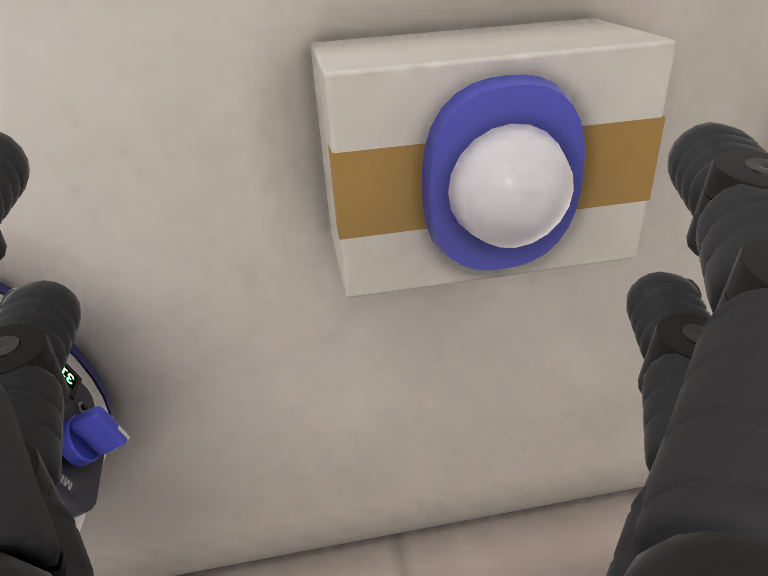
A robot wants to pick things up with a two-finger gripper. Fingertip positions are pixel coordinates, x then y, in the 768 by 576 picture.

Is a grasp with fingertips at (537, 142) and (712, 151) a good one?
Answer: No

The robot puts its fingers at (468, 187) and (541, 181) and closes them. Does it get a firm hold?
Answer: No

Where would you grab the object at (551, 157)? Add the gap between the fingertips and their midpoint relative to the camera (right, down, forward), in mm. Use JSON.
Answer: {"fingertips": [[407, 193], [597, 182]], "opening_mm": 87, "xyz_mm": [53, -44, 264]}

